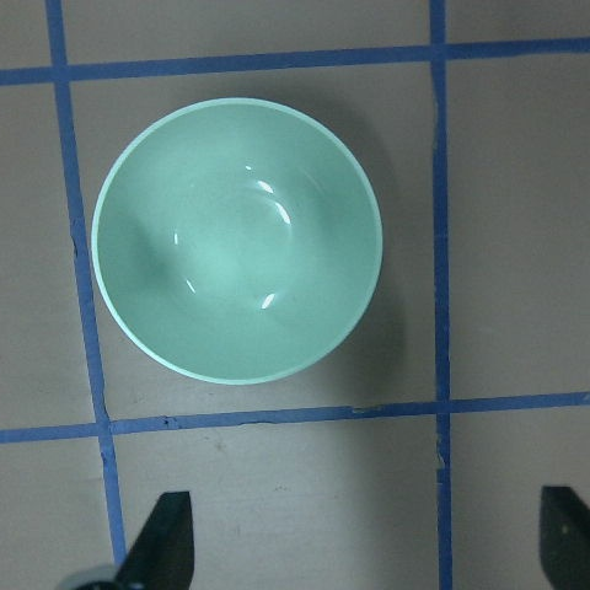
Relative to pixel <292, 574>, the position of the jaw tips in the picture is higher.
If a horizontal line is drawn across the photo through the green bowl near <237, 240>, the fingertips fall below it.
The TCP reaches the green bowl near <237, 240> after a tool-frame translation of 66 mm left, 70 mm up and 220 mm forward.
